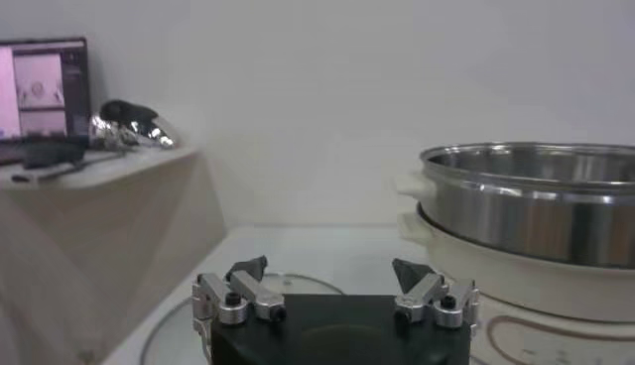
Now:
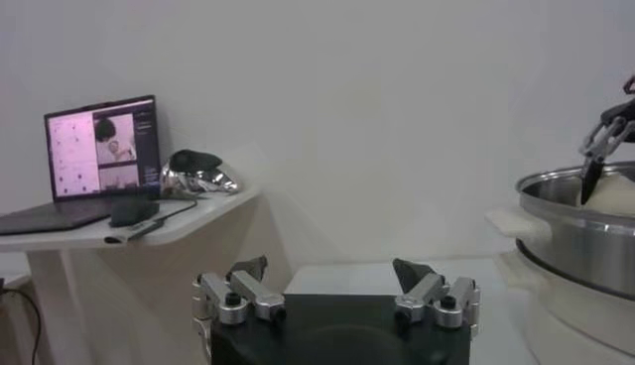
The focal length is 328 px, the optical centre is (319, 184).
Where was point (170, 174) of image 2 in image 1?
[100, 124]
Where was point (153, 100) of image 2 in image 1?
[84, 43]
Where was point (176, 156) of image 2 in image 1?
[108, 106]
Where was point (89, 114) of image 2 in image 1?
[9, 50]
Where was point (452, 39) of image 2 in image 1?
[394, 15]
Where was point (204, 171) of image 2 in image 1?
[139, 124]
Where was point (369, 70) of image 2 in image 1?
[313, 37]
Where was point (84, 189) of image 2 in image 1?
[2, 133]
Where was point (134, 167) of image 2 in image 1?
[61, 114]
